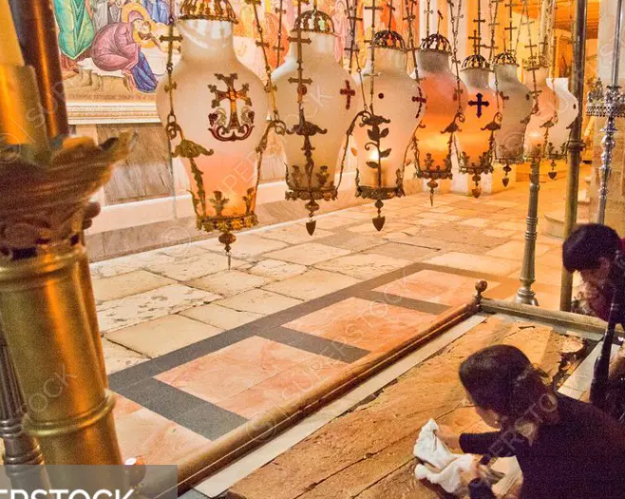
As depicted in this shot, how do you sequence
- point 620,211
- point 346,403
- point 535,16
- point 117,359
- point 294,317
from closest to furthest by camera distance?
1. point 346,403
2. point 117,359
3. point 294,317
4. point 620,211
5. point 535,16

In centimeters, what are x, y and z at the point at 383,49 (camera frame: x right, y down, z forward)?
(18, -50, 138)

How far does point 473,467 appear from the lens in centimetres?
199

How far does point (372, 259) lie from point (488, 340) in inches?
146

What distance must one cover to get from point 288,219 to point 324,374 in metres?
5.61

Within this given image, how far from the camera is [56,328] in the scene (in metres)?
0.56

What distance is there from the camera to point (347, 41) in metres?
8.62

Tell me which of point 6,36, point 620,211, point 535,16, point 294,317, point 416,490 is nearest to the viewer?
point 6,36

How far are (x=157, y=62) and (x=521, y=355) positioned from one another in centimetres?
692

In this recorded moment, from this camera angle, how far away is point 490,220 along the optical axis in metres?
8.97

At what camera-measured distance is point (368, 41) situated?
1.46m

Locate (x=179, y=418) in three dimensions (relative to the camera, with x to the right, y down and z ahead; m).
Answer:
(-0.81, 1.03, 3.38)

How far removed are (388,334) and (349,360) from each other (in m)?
0.59

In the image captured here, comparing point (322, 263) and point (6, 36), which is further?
point (322, 263)

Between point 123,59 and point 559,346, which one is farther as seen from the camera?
point 123,59

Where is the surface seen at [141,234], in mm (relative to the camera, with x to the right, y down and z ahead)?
(-2301, -201, 7516)

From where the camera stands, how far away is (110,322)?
16.3 feet

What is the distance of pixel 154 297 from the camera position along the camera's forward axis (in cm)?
571

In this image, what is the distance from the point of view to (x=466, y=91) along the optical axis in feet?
5.13

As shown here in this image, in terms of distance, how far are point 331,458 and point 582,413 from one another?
957 mm

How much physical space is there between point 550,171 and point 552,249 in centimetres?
467

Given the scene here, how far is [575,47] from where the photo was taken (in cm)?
293

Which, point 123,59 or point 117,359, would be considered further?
point 123,59
